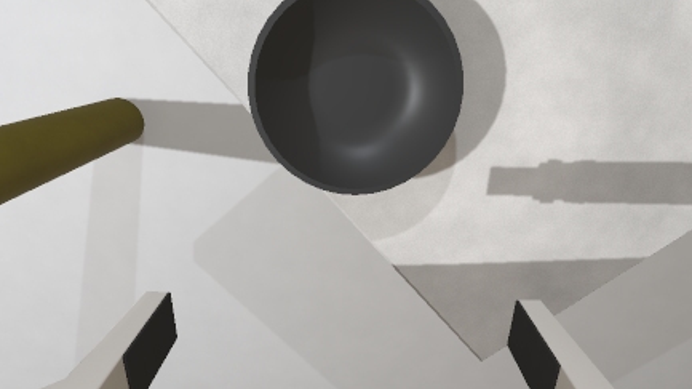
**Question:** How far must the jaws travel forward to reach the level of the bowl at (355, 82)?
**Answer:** Approximately 11.4 centimeters

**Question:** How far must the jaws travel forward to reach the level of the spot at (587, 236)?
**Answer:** Approximately 12.0 centimeters

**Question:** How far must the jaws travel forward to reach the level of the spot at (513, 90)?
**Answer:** Approximately 11.9 centimeters

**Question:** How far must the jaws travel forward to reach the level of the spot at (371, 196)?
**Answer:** Approximately 11.8 centimeters

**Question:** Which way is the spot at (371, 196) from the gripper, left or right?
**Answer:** Right

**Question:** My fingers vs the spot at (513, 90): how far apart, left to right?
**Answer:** Right by 8.2 centimeters

